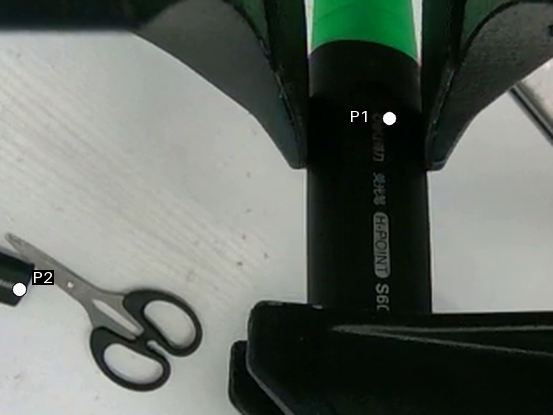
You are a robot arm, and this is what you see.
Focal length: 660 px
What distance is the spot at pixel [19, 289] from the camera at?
13.5 inches

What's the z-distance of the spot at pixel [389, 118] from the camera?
5.3 inches

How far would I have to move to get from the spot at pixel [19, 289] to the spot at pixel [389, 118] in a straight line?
10.5 inches

